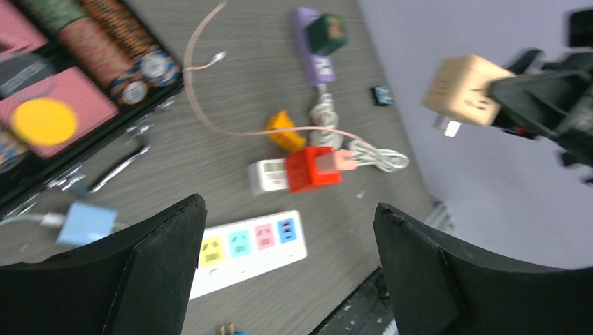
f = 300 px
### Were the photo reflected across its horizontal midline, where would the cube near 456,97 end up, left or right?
Right

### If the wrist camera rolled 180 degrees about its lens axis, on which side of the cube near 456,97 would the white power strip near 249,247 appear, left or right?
Right

